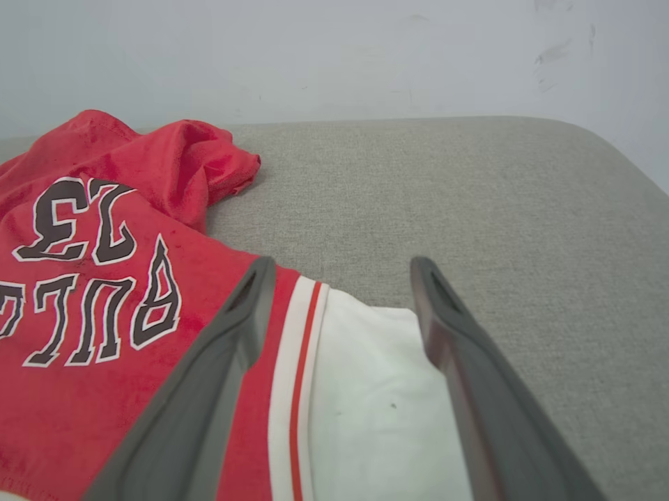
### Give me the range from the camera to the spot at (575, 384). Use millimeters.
174 mm.

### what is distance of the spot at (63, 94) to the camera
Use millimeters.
516 mm.

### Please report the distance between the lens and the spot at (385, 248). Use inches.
9.3 in.

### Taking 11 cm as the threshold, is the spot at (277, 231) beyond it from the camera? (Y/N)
Y.

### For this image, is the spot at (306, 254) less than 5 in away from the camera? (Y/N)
N.

